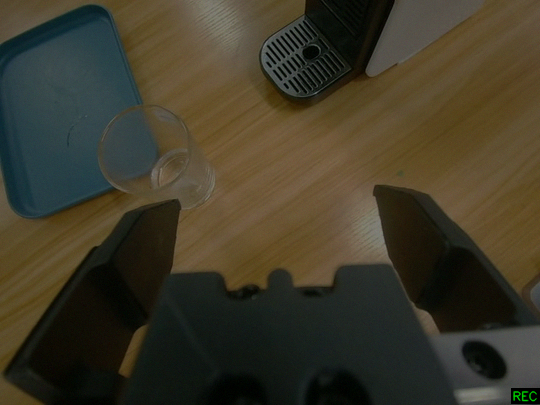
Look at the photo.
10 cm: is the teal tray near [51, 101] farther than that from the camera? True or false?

True.

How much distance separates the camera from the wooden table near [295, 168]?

27.2 cm.

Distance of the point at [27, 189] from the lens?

27.2 cm.

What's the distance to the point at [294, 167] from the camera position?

27.3 cm.

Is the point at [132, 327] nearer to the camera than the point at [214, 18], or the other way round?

The point at [132, 327].

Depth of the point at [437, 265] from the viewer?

7.5 cm.

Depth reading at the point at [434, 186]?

26.6 cm.

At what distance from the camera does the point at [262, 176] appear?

27.2 cm.

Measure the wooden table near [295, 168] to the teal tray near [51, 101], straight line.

29.7 cm.

